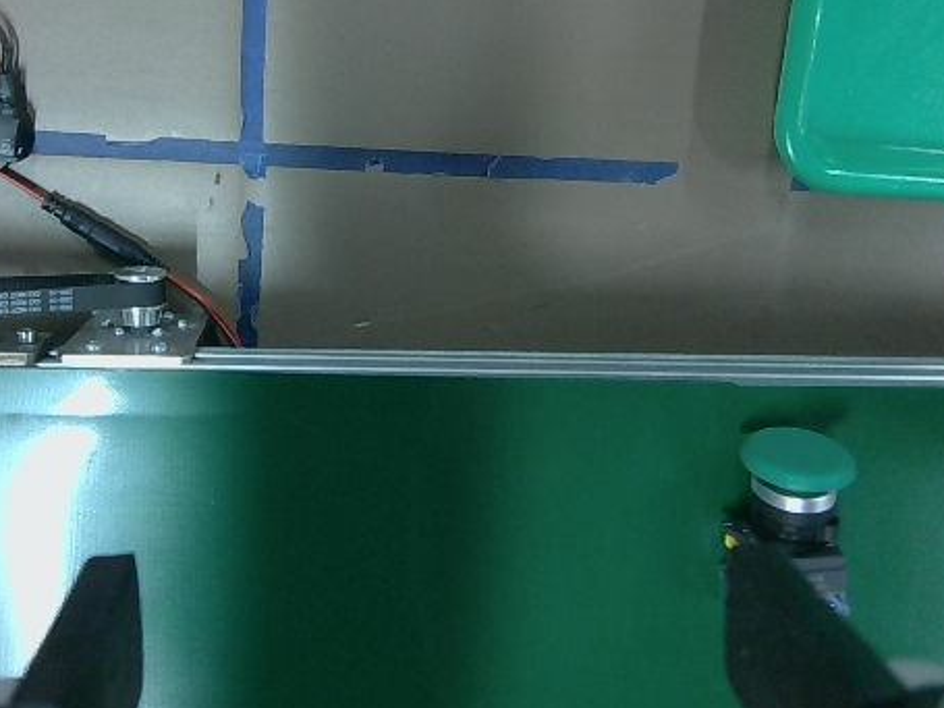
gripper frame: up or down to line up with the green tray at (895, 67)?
up
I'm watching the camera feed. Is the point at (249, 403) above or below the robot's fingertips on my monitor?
above
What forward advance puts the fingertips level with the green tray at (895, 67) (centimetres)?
about 26.9cm
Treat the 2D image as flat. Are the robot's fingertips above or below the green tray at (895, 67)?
below
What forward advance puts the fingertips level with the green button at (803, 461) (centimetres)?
about 18.7cm
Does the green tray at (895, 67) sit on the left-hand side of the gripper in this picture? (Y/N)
N
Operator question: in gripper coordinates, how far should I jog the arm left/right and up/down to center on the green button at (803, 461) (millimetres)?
152mm to the right; 50mm down
